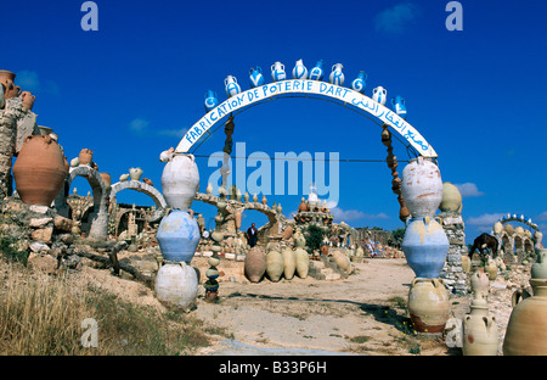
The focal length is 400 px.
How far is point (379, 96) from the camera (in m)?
7.473
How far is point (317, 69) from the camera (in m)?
7.652
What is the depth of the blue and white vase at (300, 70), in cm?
769.5
